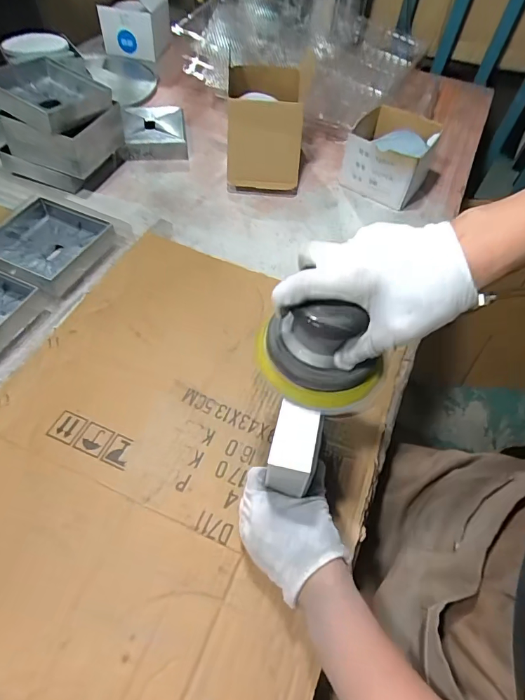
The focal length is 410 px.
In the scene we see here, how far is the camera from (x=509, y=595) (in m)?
0.295

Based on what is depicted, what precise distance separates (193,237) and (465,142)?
68.9 centimetres

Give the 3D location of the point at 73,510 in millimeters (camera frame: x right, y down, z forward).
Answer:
(-189, 161, 407)

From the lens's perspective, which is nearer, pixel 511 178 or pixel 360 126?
pixel 360 126

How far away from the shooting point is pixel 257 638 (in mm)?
357

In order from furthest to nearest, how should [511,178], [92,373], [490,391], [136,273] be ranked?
[511,178] → [490,391] → [136,273] → [92,373]

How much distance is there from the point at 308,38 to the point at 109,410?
984 millimetres

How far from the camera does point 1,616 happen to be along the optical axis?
35.8 centimetres

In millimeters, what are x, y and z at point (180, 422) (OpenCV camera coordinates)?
(-94, 83, 466)

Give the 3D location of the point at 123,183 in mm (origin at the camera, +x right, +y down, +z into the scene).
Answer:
(-253, -304, 745)

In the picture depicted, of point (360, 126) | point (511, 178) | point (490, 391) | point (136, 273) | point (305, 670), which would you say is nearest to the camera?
point (305, 670)

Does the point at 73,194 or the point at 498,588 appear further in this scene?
the point at 73,194

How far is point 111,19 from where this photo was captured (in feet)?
3.594

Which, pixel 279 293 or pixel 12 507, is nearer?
pixel 279 293

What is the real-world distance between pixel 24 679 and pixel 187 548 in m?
0.155

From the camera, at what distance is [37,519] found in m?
0.404

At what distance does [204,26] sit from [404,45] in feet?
1.591

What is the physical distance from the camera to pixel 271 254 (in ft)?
2.137

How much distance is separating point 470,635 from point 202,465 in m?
0.271

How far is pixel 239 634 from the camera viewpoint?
358 millimetres

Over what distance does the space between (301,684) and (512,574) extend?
19.2 centimetres

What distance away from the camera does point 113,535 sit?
39.4cm

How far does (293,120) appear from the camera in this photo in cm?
72.7
